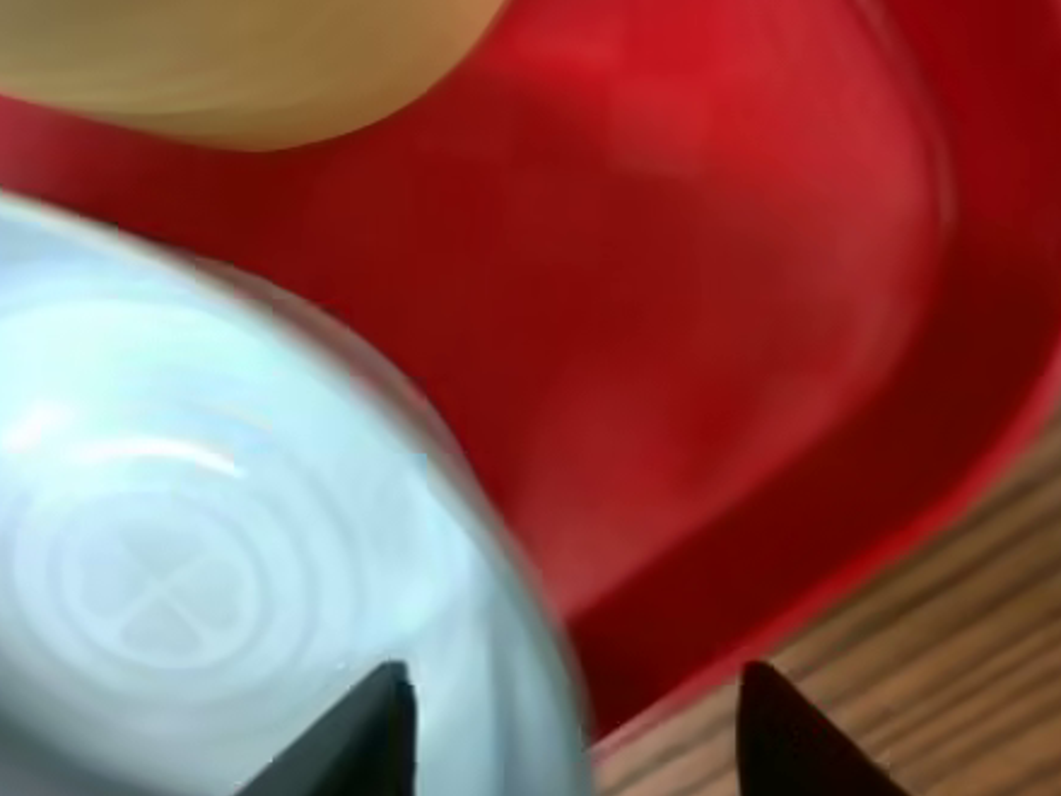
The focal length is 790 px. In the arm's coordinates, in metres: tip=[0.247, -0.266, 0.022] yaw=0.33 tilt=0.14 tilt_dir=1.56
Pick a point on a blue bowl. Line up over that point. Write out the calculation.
Blue bowl: at (97, 546)
Going straight down, the gripper lands at: (574, 702)
Offset right in the picture ~ -0.064 m
Offset up in the picture ~ 0.013 m
Picture right, in the arm's axes = (cos(yaw), sin(yaw)) = (cos(0.33), sin(0.33)) = (0.946, 0.324)
Picture up, in the arm's axes = (-sin(yaw), cos(yaw)) = (-0.324, 0.946)
Move = offset right * picture right + offset up * picture up = -0.064 * (0.946, 0.324) + 0.013 * (-0.324, 0.946) = (-0.065, -0.008) m
New position = tip + move = (0.247, -0.266) + (-0.065, -0.008) = (0.182, -0.274) m
Distance to move = sqrt((-0.065)**2 + (-0.008)**2) = 0.065 m
Lined up to begin with (within 0.02 m)? 0.065 >= 0.02, so no
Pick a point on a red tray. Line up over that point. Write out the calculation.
Red tray: at (823, 305)
Going straight down, the gripper lands at: (574, 702)
Offset right in the picture ~ 0.036 m
Offset up in the picture ~ 0.044 m
Picture right, in the arm's axes = (cos(yaw), sin(yaw)) = (cos(0.33), sin(0.33)) = (0.946, 0.324)
Picture up, in the arm's axes = (-sin(yaw), cos(yaw)) = (-0.324, 0.946)
Move = offset right * picture right + offset up * picture up = 0.036 * (0.946, 0.324) + 0.044 * (-0.324, 0.946) = (0.020, 0.053) m
New position = tip + move = (0.247, -0.266) + (0.020, 0.053) = (0.267, -0.213) m
Distance to move = sqrt(0.020**2 + 0.053**2) = 0.057 m
Lined up to begin with (within 0.02 m)? 0.057 >= 0.02, so no
